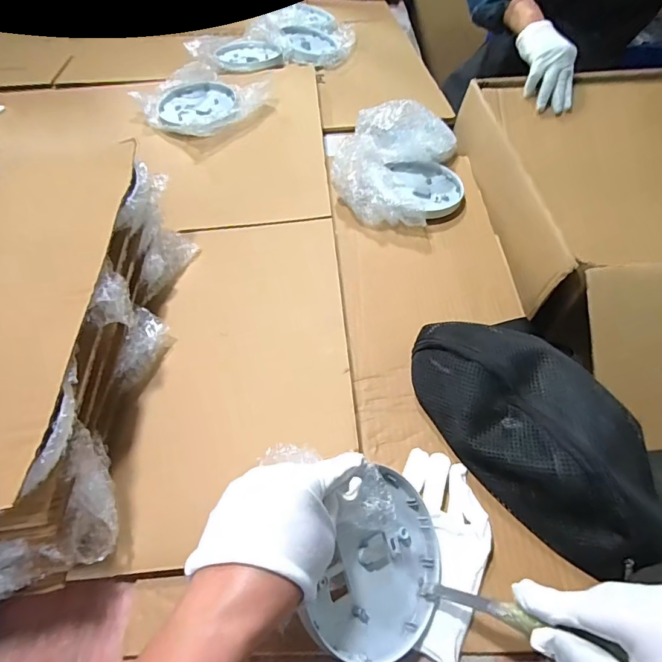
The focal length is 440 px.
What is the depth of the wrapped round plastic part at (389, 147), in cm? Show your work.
Edges: (333, 155), (454, 154)
True size ≈ 18.1 cm
Apparent size = √((454 - 333)² + (155 - 154)²) = 121 px
Distance from the camera = focal length × true size / apparent size = 440 × 18.1 / 121 = 65.8 cm
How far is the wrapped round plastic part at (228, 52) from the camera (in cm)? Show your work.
Edges: (189, 53), (283, 53)
True size ≈ 19.1 cm
Apparent size = 283 - 189 = 94 px
Distance from the camera = focal length × true size / apparent size = 440 × 19.1 / 94 = 89.4 cm
